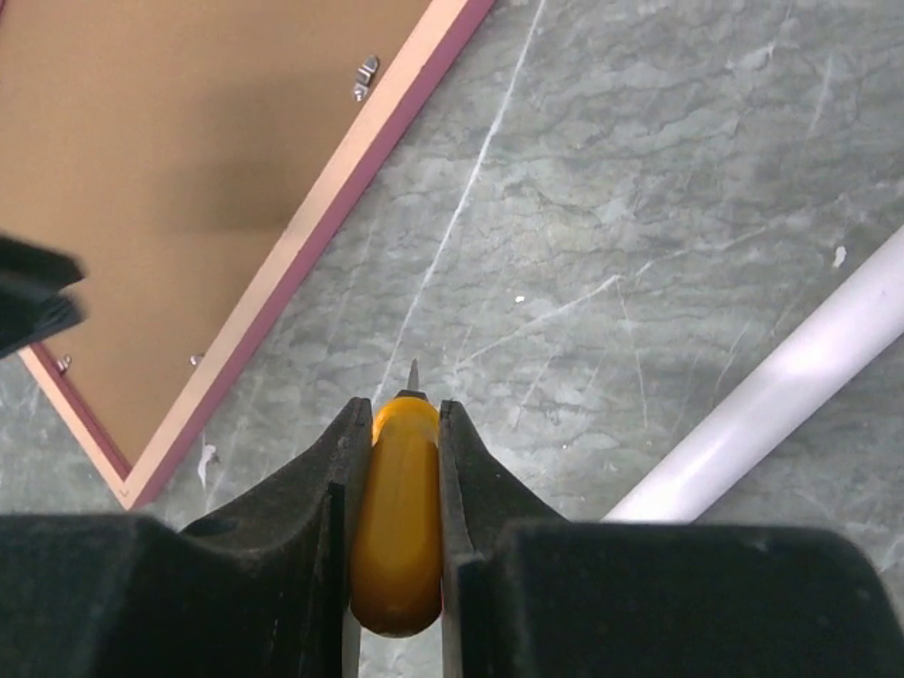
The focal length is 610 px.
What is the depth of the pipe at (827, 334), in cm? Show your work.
Real size ≈ 2.5 cm
Edge pixels: (809, 316), (861, 370)
Apparent size = √((861 − 809)² + (370 − 316)²) = 75 px
Depth = focal length × real size ÷ apparent size = 610 × 2.5 ÷ 75 = 20.3 cm
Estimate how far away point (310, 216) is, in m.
0.329
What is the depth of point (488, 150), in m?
0.292
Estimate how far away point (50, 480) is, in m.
0.497
